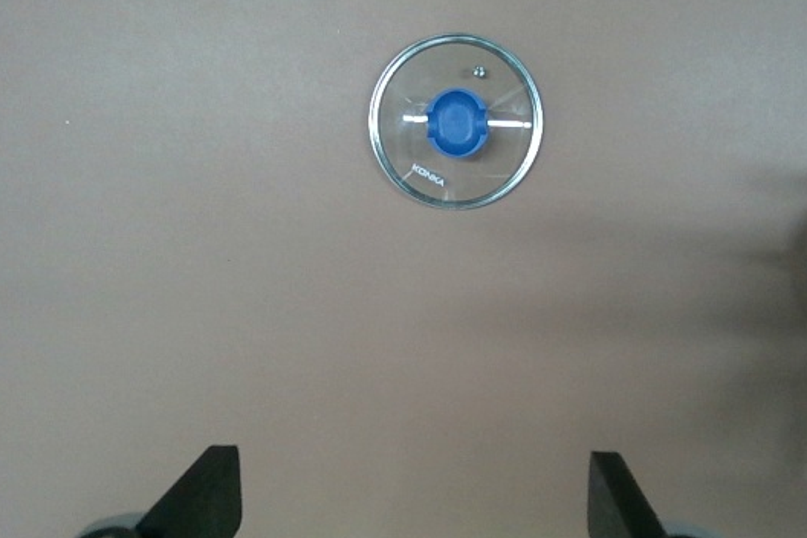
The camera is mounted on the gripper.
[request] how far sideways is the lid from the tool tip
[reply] 0.5 inches right.
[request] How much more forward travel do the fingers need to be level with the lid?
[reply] 15.6 inches.
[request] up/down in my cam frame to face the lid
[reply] Up.
